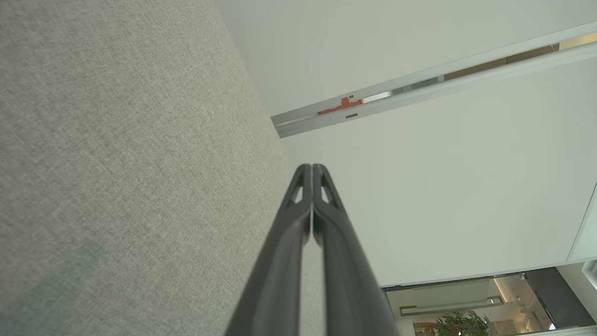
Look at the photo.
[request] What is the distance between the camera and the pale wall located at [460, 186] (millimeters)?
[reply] The pale wall located at [460, 186] sits about 802 mm away.
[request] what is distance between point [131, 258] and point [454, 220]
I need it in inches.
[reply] Approximately 39.5 in.
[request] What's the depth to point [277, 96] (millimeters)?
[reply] It's roughly 714 mm from the lens.
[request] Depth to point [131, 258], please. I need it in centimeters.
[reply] 15.2 cm.
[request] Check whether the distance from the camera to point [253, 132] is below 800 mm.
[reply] yes
